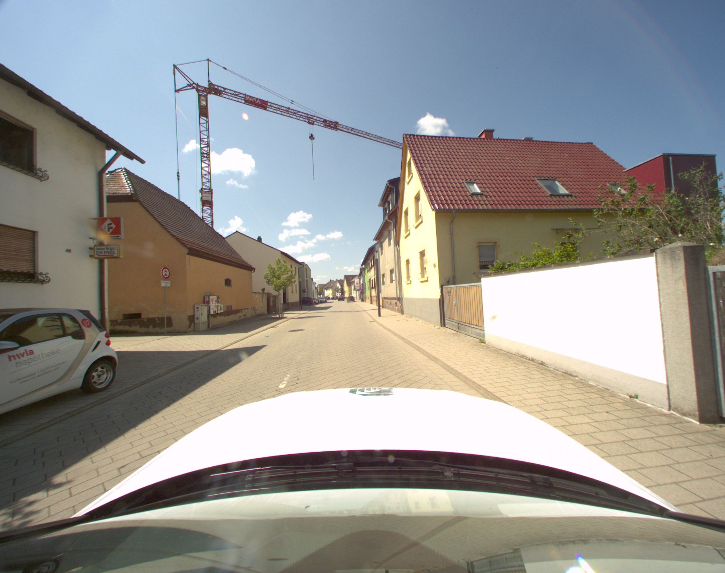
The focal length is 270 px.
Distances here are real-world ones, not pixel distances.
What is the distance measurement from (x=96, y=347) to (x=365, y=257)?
36363 millimetres

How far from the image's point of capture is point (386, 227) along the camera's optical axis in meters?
22.5

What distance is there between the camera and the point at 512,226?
12.0 metres

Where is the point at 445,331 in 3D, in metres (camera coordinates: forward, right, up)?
(9.83, 2.85, -1.67)

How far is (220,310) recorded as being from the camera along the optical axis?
16.9m

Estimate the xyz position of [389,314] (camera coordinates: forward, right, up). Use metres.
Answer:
(19.27, 1.56, -2.09)

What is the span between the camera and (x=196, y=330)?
14.2 metres

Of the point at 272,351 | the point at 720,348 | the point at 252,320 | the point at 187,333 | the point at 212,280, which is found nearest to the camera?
the point at 720,348

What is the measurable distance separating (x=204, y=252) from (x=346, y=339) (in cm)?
1077

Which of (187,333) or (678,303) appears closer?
(678,303)

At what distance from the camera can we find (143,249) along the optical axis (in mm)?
13631

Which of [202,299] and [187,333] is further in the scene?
[202,299]

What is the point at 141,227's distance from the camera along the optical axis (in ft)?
44.8

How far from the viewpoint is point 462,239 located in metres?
11.6

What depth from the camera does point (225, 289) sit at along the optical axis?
18229 mm

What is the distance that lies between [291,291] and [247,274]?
16.1 meters

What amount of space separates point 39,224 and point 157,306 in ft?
23.4

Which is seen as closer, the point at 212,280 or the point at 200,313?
the point at 200,313

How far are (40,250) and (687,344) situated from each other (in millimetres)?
12967

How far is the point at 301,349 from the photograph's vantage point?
309 inches

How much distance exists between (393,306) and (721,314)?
1973 centimetres

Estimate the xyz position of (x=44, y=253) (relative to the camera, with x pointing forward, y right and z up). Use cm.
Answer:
(732, -871, 84)

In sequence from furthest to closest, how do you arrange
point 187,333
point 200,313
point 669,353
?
point 200,313 → point 187,333 → point 669,353
